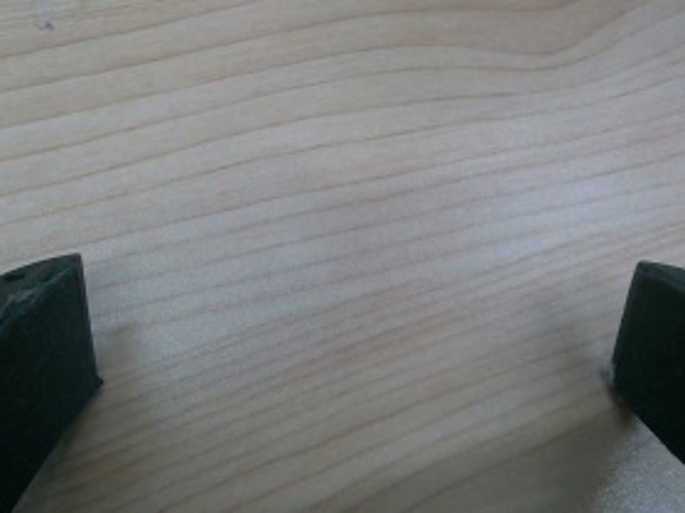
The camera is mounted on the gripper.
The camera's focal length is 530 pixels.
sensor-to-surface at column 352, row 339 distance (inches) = 3.9
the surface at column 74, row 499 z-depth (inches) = 3.2
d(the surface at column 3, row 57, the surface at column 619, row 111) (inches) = 5.7
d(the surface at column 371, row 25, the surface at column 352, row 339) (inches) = 3.2
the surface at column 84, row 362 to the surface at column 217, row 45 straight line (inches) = 3.3
